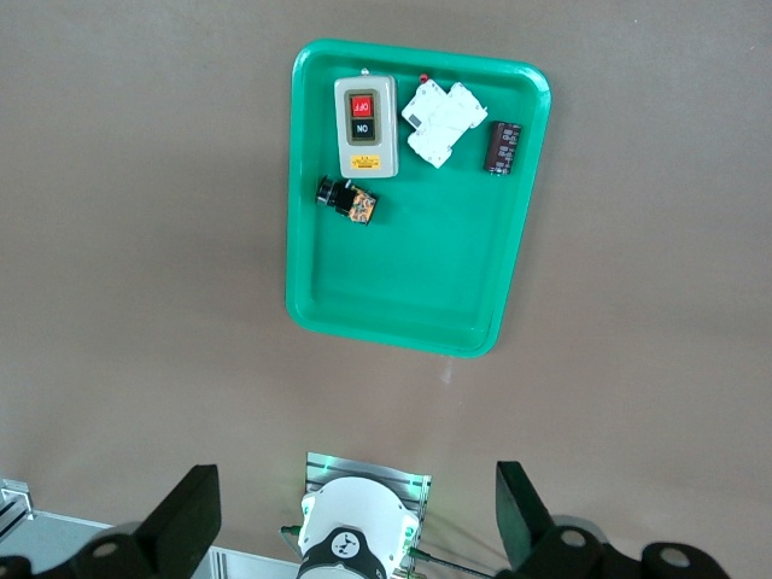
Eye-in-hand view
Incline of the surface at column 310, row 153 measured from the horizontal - 59 degrees
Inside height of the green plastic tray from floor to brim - 28 millimetres
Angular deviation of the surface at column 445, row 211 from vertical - 89 degrees
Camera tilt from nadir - 25 degrees
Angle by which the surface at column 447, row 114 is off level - 1 degree
